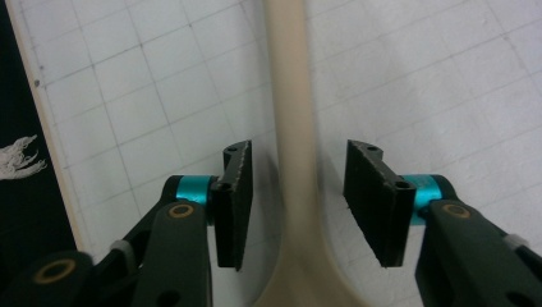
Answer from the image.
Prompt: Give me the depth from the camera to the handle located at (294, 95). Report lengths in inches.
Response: 4.2in.

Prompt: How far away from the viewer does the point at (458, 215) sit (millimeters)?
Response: 60mm.

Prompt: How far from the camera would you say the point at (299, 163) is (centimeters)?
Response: 9.7cm.

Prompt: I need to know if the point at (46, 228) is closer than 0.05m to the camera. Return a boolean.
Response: False

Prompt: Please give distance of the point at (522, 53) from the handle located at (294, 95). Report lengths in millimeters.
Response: 93mm.

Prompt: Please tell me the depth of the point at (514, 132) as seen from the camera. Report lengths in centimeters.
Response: 10.6cm.

